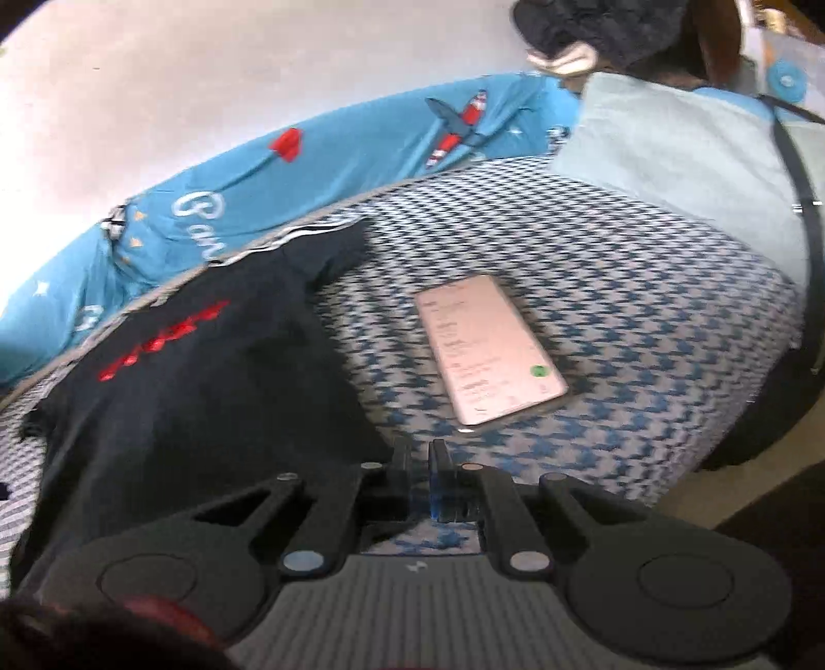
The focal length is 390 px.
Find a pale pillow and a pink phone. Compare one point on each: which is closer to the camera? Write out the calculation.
Pale pillow: at (686, 155), depth ≈ 33.9 cm
Pink phone: at (488, 351), depth ≈ 27.5 cm
Comparison: 27.5 < 33.9
Closer: pink phone
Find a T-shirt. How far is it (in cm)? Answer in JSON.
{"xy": [207, 402], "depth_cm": 31.2}
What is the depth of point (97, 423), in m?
0.330
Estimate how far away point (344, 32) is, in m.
0.519
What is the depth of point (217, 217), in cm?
53.5
